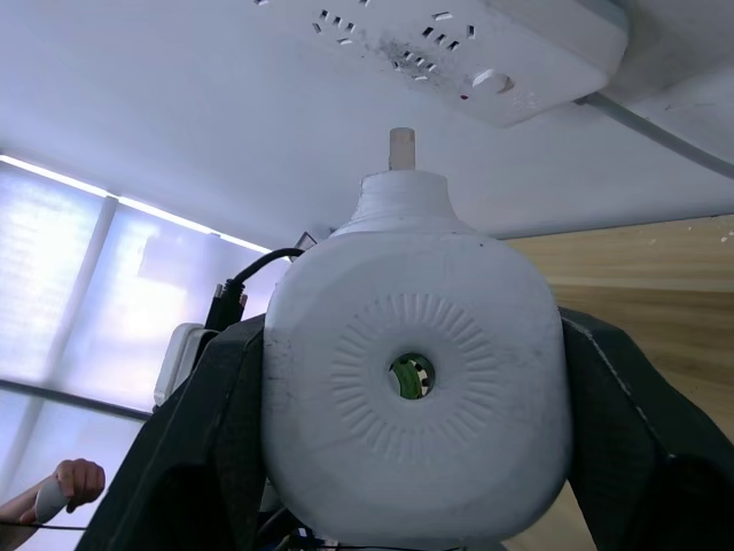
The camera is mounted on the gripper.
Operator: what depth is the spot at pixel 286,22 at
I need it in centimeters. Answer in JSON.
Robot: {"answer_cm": 22.4}
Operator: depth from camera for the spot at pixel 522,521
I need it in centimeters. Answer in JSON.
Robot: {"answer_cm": 7.6}
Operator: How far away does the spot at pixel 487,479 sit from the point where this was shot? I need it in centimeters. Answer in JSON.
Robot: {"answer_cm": 7.7}
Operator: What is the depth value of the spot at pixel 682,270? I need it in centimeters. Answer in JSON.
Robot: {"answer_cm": 32.1}
